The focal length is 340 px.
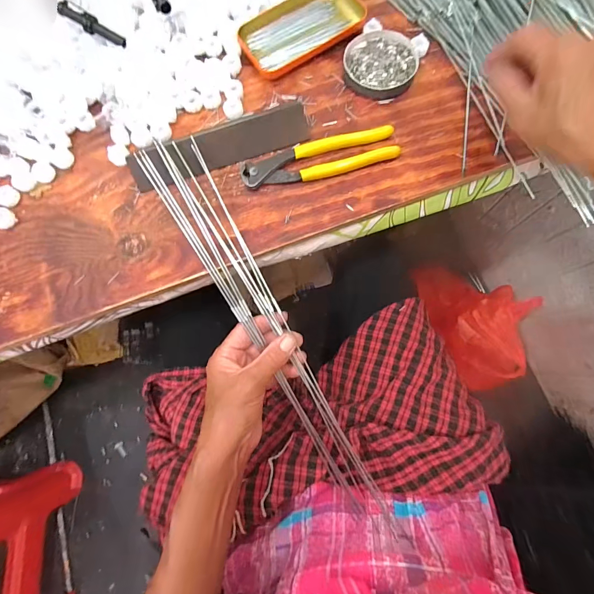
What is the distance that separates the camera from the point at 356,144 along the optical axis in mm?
362

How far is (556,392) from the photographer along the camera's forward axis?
0.934 metres

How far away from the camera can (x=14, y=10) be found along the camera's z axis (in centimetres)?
39.1

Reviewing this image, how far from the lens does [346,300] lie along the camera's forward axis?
1.108 m

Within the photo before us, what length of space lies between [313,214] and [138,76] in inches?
10.45

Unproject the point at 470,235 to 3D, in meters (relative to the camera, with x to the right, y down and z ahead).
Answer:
(0.532, -0.192, 1.030)

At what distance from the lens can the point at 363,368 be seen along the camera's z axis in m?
0.465

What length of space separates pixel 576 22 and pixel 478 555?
0.559m

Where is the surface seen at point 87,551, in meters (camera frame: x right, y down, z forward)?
(-0.576, 0.695, 0.965)

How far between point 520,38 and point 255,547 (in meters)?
0.543

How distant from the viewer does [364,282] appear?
1106mm

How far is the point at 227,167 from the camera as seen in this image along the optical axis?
367 mm

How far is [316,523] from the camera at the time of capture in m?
0.383

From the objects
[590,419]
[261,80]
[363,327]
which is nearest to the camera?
[261,80]

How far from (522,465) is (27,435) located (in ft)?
4.671

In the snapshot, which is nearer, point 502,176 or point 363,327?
point 502,176

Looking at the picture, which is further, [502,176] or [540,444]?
[540,444]

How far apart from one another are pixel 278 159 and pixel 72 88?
253 millimetres

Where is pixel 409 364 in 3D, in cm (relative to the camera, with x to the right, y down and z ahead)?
(14.4, 8.6, 44.2)

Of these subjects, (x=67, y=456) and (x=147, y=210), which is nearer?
(x=147, y=210)

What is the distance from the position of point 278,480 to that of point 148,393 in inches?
8.44

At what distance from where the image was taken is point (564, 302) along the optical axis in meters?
0.800

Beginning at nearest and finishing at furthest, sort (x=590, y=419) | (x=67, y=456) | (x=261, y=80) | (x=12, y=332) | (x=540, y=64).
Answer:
1. (x=540, y=64)
2. (x=12, y=332)
3. (x=261, y=80)
4. (x=590, y=419)
5. (x=67, y=456)
